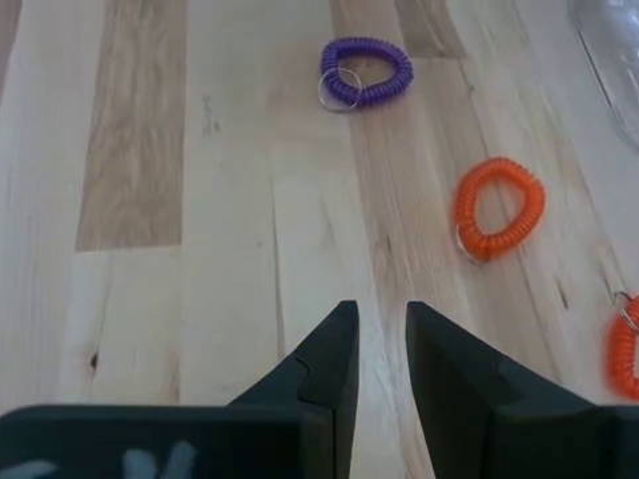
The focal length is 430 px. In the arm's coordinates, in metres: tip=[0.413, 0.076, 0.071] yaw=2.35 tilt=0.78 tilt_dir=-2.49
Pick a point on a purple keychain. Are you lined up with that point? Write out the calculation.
Purple keychain: pixel (358, 97)
Where the gripper would land, going straight down: (342, 364)
Offset right in the picture ≈ 0.008 m
Offset up in the picture ≈ 0.144 m
Picture right, in the arm's axes = (cos(yaw), sin(yaw)) = (cos(2.35), sin(2.35)) = (-0.703, 0.711)
Picture up, in the arm's axes = (-sin(yaw), cos(yaw)) = (-0.711, -0.703)
Move = offset right × picture right + offset up × picture up = 0.008 × (-0.703, 0.711) + 0.144 × (-0.711, -0.703) = (-0.108, -0.096) m
New position = tip + move = (0.413, 0.076) + (-0.108, -0.096) = (0.305, -0.020) m
Length of the move = √((-0.108)² + (-0.096)²) = 0.144 m
Lined up (within 0.02 m)? 0.144 ≥ 0.02, so no
